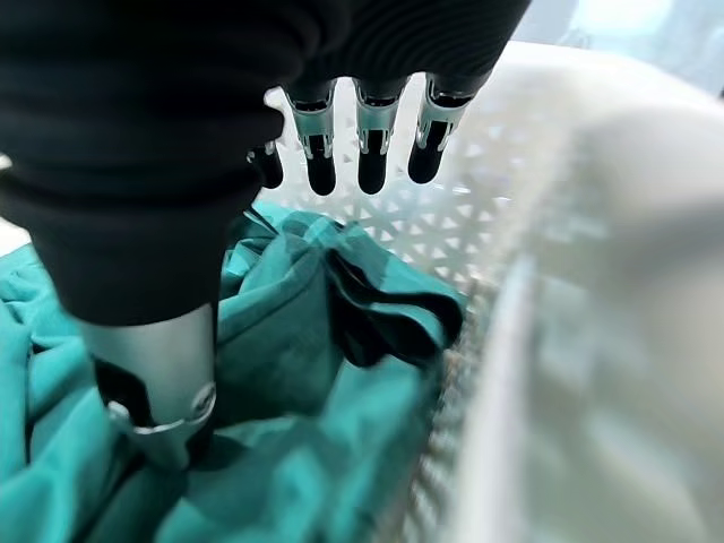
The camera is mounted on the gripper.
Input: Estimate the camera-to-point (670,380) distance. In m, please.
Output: 0.088m
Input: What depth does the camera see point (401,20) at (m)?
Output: 0.062m
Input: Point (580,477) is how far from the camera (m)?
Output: 0.091m
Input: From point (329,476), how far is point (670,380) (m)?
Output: 0.089m
